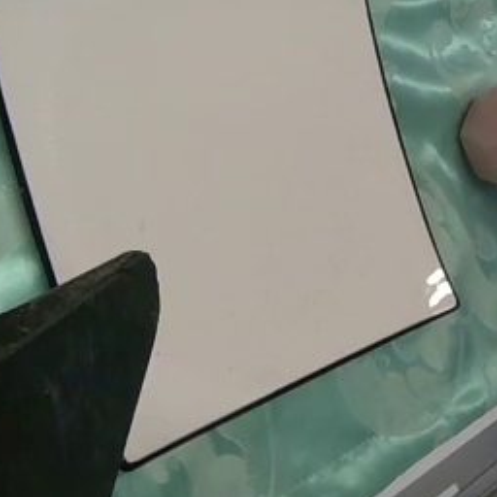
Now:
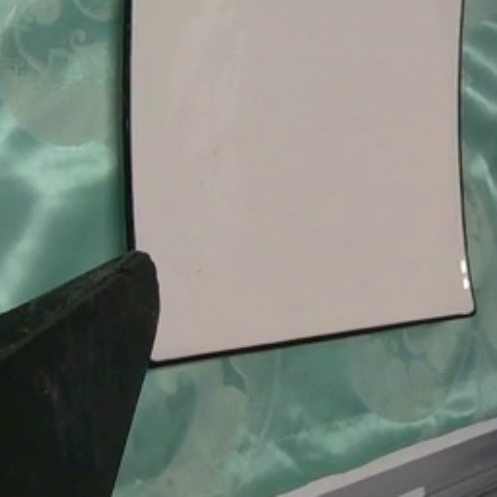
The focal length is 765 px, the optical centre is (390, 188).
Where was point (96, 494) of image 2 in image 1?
on the gripper
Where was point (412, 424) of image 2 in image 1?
[423, 432]
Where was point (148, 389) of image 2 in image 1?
[140, 484]
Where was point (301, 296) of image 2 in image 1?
[273, 343]
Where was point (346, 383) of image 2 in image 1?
[345, 414]
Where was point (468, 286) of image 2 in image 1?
[446, 278]
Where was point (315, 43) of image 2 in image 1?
[218, 82]
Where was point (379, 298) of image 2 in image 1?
[356, 319]
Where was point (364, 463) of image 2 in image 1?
[384, 485]
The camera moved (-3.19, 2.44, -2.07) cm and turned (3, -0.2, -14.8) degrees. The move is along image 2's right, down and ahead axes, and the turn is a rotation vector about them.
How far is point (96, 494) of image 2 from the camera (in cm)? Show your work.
In image 1: it moves with the camera, so can't triangulate
Depth by eye ~ 11.9 cm
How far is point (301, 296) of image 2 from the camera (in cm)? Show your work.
In image 1: (273, 343)
Lens distortion: small
Without the rotation = (273, 343) rotated by (-3, 0.2, 14.8) degrees = (233, 349)
Disparity in x = 233 - 301 = -68 px
Pixels from centre = 233 - 390 = -157 px
Depth = (focal length * move right - pixels from centre * move ahead) / disparity = (765 * (-3.19) - (-157) * (-2.07)) / (-68) = (-2440.35 - 324.99) / (-68) = -2765.34 / (-68) = 40.7 cm
